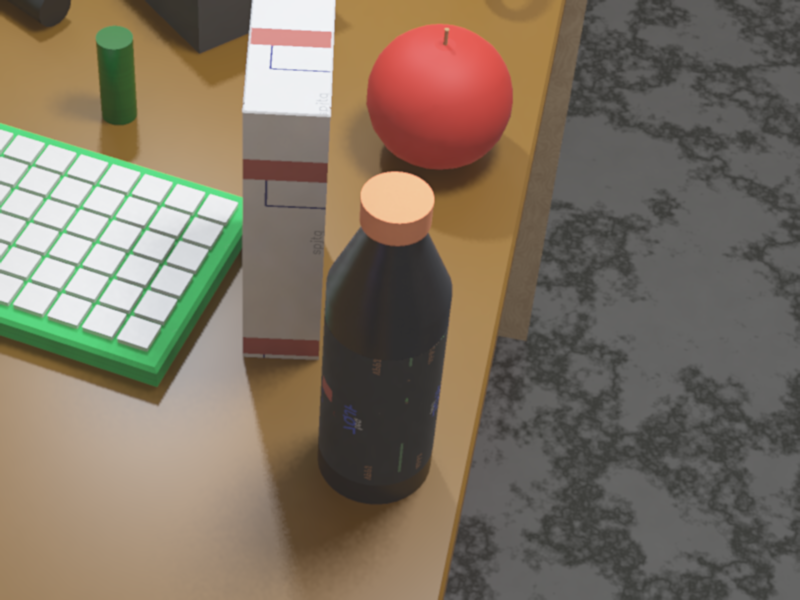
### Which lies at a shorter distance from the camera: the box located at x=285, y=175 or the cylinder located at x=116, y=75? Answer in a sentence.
From the camera's viewpoint, the closer of the box located at x=285, y=175 and the cylinder located at x=116, y=75 is the box.

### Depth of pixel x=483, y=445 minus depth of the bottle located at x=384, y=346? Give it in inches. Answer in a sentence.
Measured from the camera, pixel x=483, y=445 sits behind the bottle located at x=384, y=346 by 45.4 in.

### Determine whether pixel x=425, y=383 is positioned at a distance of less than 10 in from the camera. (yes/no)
no

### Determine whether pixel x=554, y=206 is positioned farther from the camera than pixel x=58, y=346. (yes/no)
yes

